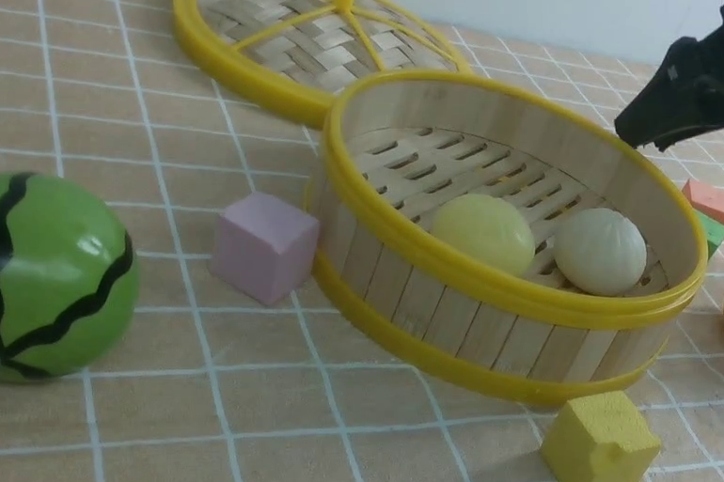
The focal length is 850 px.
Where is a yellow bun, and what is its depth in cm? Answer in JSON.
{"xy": [481, 233], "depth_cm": 41.6}
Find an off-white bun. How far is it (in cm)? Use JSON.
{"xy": [601, 250], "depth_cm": 44.1}
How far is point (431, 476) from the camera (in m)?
0.360
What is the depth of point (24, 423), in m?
0.309
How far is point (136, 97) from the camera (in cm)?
49.8
